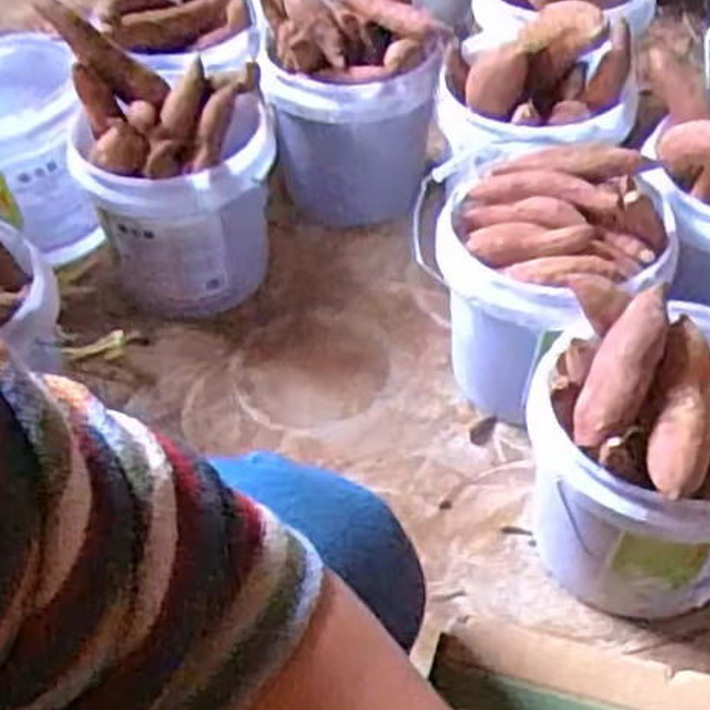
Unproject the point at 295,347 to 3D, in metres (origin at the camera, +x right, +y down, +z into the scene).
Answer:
(-0.066, -0.008, 1.061)

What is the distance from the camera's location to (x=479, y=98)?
1077 millimetres

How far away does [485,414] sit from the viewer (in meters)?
0.981

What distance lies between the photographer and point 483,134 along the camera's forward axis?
1.006 m

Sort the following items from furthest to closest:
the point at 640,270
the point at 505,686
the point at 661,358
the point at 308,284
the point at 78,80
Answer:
1. the point at 308,284
2. the point at 78,80
3. the point at 640,270
4. the point at 661,358
5. the point at 505,686

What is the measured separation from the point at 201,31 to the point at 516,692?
95.8 cm

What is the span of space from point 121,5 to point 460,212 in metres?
0.574

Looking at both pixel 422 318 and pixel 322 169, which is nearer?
pixel 422 318

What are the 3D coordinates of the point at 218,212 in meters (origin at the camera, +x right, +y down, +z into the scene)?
(-0.139, -0.145, 0.989)

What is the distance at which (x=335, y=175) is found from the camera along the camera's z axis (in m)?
1.246

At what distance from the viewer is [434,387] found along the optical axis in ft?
3.360

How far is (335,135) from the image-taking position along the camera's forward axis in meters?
1.150

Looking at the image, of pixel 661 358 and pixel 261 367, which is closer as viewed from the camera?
pixel 661 358

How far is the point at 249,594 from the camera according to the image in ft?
0.994

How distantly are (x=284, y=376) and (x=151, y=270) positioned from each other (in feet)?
0.674

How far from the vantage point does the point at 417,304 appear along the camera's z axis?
1.138 meters

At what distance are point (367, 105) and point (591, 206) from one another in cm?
32.9

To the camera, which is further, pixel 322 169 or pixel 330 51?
pixel 322 169

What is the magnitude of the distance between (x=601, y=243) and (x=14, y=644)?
2.259 ft

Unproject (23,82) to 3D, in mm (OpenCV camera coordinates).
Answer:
(-383, -315, 1124)

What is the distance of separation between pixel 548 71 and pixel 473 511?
0.475 metres

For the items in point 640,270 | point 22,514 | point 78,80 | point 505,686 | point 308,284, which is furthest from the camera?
point 308,284

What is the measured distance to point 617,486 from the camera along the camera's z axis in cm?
69.2
